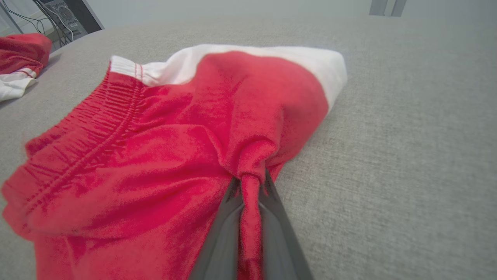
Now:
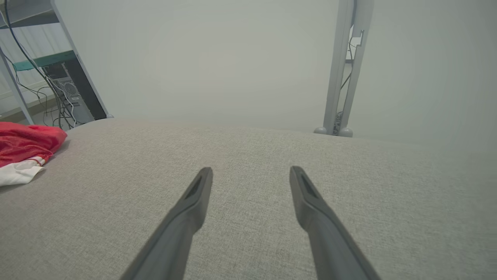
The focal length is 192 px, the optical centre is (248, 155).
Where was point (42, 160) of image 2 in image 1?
[33, 72]
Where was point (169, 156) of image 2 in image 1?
[170, 48]
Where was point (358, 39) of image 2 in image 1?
out of view
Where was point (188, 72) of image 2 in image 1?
out of view
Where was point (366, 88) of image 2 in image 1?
out of view
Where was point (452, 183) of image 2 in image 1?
out of view
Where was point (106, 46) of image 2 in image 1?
out of view
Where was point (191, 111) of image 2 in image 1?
[198, 16]
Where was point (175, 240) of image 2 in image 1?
on the gripper
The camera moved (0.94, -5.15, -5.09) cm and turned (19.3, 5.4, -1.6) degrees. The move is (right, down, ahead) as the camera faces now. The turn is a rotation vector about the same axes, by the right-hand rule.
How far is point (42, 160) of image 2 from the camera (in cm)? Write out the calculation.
Same point in image 1: (33, 72)
Lens distortion: too large to triangulate
Depth by eye ≈ 32.2 cm
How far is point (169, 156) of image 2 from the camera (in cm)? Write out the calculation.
Same point in image 1: (170, 48)
Lens distortion: small
Without the rotation = (170, 48) rotated by (-19.3, -5.4, 1.6) degrees = (161, 117)
Shift in y = 117 - 156 = -39 px
Pixels from centre = 117 - 155 = -38 px
Depth = (focal length × move down - pixels from centre × move ahead) / shift = (192 × (-5.15) - (-38) × (-5.09)) / (-39) = (-988.8 - 193.42) / (-39) = -1182.22 / (-39) = 30.3 cm
